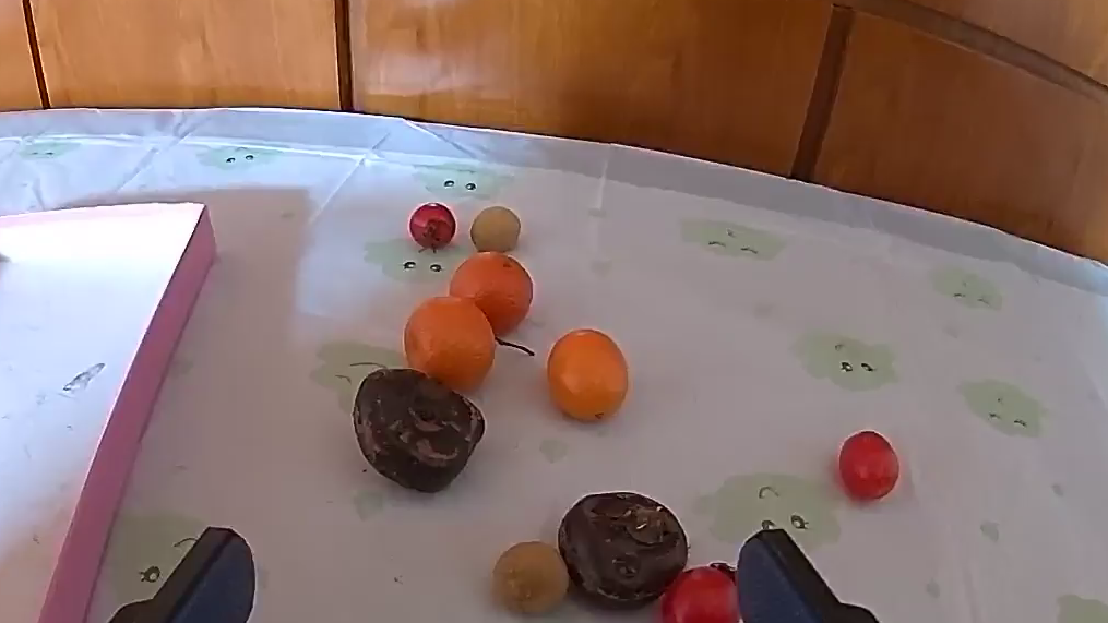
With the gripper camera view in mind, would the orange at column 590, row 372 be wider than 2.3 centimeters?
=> yes
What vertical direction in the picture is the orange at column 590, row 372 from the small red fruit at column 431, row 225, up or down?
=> down
